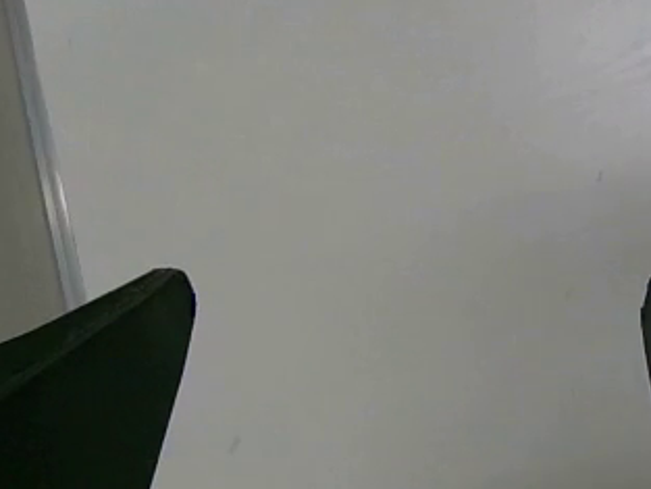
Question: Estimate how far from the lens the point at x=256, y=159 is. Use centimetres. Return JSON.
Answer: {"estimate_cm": 48.6}

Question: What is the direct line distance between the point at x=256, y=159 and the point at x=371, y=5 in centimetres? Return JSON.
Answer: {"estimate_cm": 11.2}

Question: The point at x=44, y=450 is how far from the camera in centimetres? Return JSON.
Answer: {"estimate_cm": 10.6}

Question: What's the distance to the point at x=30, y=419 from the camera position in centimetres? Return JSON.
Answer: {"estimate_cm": 10.2}

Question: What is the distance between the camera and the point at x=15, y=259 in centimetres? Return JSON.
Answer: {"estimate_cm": 60.5}

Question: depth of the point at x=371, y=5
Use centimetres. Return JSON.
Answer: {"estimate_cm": 44.5}

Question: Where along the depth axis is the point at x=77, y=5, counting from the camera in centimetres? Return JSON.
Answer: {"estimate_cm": 55.2}

